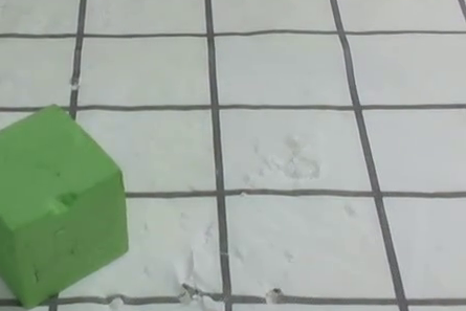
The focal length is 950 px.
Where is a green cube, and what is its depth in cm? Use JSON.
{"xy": [36, 174], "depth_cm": 24.8}
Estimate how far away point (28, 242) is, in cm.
24.2
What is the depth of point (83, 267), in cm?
26.4
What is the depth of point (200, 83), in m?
0.330
